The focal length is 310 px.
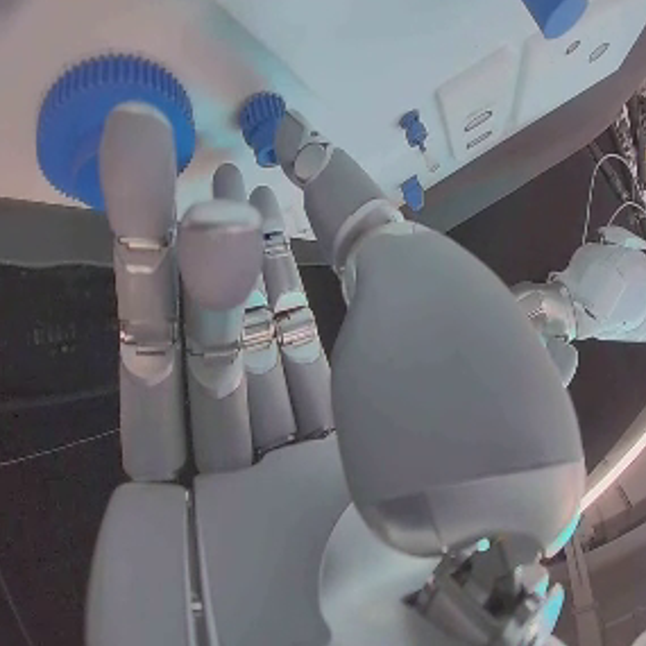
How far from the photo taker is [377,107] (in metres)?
0.150

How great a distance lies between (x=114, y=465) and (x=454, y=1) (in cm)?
79.5

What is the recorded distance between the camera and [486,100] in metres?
0.168

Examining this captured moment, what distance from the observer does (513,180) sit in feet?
1.532

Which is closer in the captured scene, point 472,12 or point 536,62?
point 472,12

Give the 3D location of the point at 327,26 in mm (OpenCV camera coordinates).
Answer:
(0, -78, 81)

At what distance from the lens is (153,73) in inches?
3.13

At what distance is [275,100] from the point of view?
11.4cm

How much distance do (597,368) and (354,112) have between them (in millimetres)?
1339

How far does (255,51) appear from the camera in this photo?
94 mm

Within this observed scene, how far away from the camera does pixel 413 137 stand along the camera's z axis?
6.70 inches

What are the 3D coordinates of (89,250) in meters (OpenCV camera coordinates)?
(-0.161, -0.032, 0.174)

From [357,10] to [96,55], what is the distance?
89 millimetres

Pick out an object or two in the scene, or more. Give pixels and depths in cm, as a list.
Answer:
- large blue gear [89,119]: 7.6 cm
- smaller blue gear [261,121]: 11.2 cm

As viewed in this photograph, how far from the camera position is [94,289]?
612 mm

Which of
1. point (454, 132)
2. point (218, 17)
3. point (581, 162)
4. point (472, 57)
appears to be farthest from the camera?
point (581, 162)

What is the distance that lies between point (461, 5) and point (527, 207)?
2.481 ft

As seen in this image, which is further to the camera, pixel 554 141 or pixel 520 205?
pixel 520 205
